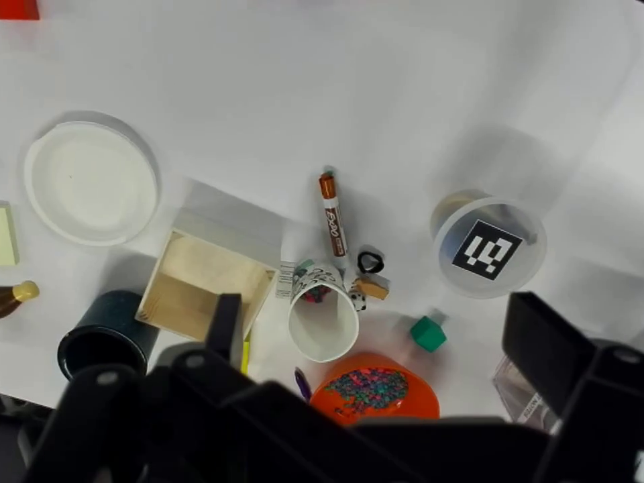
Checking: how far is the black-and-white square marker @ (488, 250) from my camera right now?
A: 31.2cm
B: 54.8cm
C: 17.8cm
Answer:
B
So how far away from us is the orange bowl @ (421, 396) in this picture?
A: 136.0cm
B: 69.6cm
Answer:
B
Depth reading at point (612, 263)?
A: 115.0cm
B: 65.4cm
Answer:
B
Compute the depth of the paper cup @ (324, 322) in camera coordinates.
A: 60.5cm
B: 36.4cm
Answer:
A
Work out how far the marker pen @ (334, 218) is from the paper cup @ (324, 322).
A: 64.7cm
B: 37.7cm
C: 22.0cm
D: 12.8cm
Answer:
D
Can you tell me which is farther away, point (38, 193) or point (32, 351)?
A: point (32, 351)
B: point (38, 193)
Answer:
A
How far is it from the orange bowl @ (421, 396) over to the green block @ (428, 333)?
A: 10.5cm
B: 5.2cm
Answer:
A
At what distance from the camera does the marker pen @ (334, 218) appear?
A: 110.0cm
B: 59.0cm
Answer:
B
